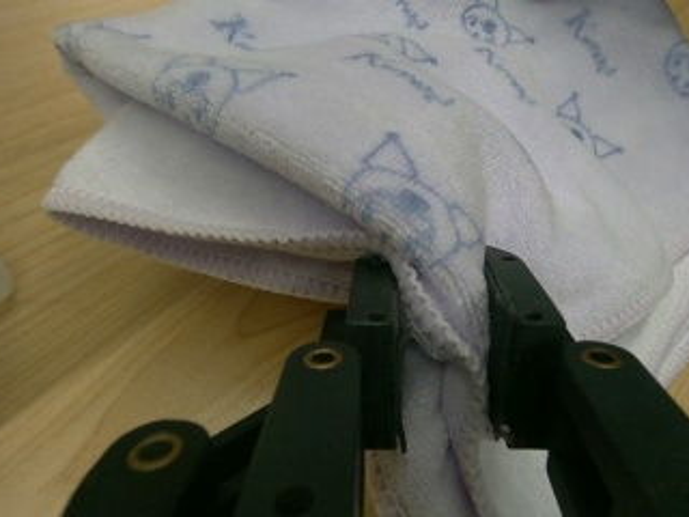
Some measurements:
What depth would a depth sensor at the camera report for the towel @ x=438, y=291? 87 mm
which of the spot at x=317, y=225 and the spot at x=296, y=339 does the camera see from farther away The spot at x=296, y=339
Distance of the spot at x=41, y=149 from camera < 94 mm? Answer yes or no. No
